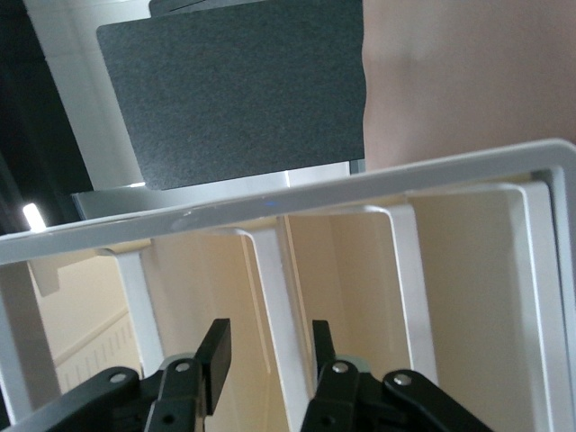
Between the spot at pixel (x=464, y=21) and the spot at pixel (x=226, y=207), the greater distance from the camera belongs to the spot at pixel (x=464, y=21).
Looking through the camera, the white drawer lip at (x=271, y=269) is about 0.167 meters away.
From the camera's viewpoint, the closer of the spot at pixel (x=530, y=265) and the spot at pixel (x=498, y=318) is the spot at pixel (x=530, y=265).
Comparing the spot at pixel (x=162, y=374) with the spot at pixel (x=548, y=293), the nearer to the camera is the spot at pixel (x=162, y=374).
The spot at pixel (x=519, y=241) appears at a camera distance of 0.182 meters.
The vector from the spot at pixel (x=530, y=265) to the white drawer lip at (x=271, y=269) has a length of 0.134 meters.
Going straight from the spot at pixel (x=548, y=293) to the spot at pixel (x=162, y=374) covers 0.184 meters.
